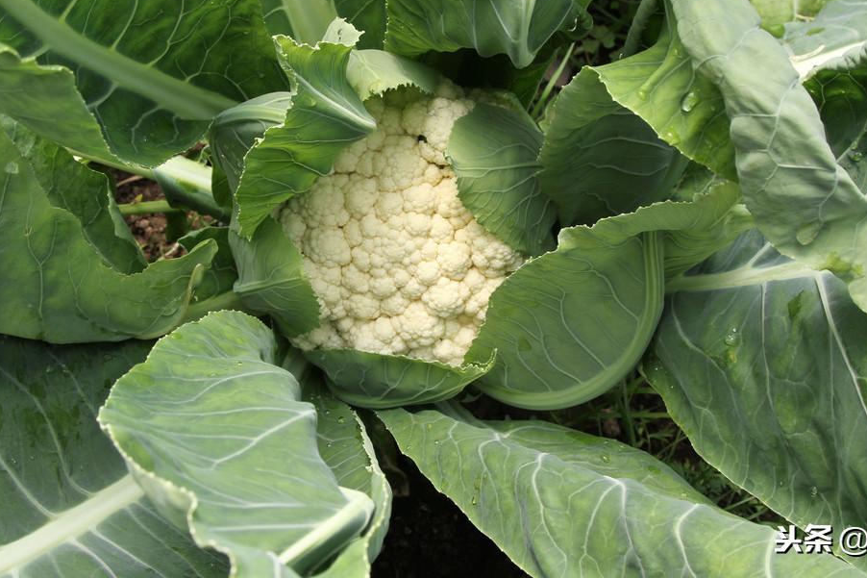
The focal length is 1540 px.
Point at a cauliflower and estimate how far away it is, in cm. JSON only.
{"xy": [398, 237], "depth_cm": 86.1}
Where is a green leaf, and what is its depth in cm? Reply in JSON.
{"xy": [761, 127], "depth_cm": 70.4}
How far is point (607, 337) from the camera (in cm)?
84.6
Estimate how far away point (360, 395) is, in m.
0.874
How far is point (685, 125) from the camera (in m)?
0.735
